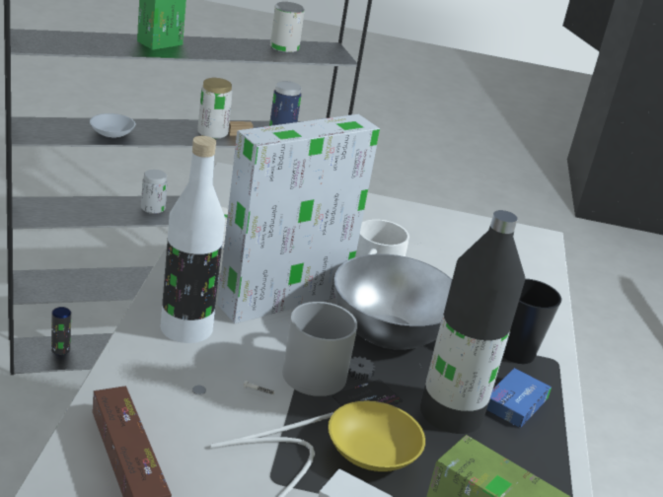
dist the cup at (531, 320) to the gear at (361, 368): 0.26 metres
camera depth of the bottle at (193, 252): 1.34 metres
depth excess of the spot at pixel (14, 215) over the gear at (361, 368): 1.08 metres
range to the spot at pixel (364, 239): 1.60 metres
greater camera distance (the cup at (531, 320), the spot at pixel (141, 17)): The spot at pixel (141, 17)
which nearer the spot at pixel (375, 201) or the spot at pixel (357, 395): The spot at pixel (357, 395)
